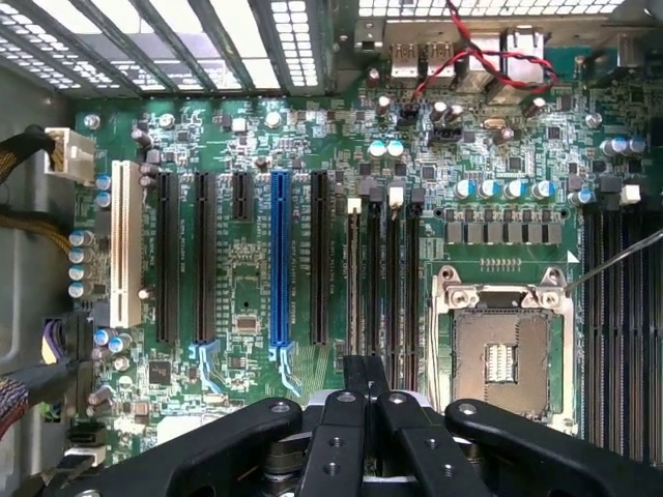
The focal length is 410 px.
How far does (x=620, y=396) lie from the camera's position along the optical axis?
210 mm

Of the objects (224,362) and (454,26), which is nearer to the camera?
(454,26)

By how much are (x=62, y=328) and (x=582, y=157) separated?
280mm

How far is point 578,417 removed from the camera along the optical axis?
0.21 metres

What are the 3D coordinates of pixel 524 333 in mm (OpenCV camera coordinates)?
(102, 42, 213)

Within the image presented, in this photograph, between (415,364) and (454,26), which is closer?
(454,26)

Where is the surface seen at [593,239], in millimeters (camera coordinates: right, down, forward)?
(136, -7, 209)

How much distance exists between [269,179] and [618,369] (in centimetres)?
20.8

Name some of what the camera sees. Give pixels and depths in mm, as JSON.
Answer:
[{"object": "motherboard", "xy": [259, 300], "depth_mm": 220}]

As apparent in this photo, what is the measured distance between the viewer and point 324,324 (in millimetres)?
212

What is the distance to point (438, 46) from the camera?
0.20m

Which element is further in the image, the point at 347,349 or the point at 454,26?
the point at 347,349

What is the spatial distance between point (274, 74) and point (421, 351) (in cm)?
15.9

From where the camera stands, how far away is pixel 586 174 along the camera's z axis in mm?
215

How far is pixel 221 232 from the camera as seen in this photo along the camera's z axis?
0.22 m

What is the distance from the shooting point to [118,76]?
0.20 meters

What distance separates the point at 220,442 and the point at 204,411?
0.480 feet

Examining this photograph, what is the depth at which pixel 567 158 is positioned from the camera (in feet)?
0.71
